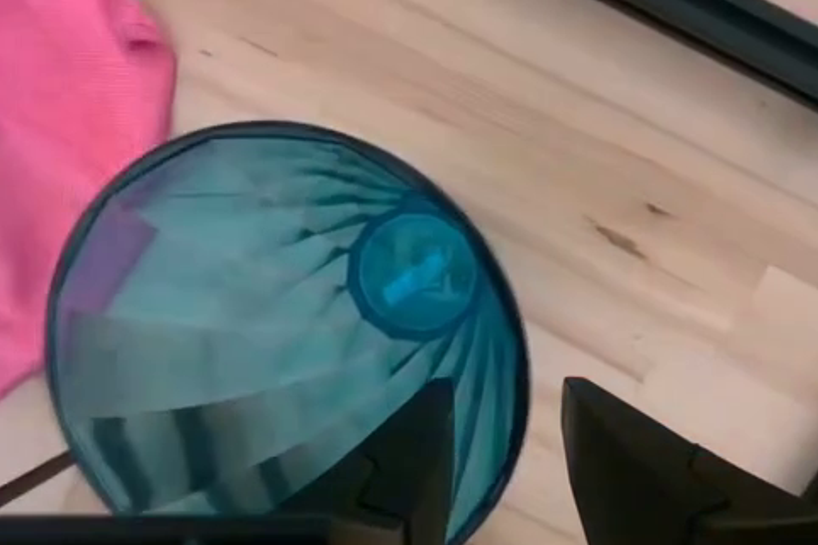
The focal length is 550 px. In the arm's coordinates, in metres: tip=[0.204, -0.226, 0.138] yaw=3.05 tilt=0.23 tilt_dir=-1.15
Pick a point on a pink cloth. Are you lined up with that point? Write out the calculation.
Pink cloth: at (48, 63)
Spot straight below the gripper: (527, 296)
Offset right in the image ≈ -0.217 m
Offset up in the image ≈ 0.106 m
Image right, in the arm's axes = (cos(yaw), sin(yaw)) = (cos(3.05), sin(3.05)) = (-0.996, 0.091)
Image up, in the arm's axes = (-sin(yaw), cos(yaw)) = (-0.091, -0.996)
Move = offset right × image right + offset up × image up = -0.217 × (-0.996, 0.091) + 0.106 × (-0.091, -0.996) = (0.206, -0.125) m
Target = tip + move = (0.204, -0.226) + (0.206, -0.125) = (0.410, -0.351) m
Distance to move = √(0.206² + (-0.125)²) = 0.241 m
Lined up (within 0.02 m)? 0.241 ≥ 0.02, so no
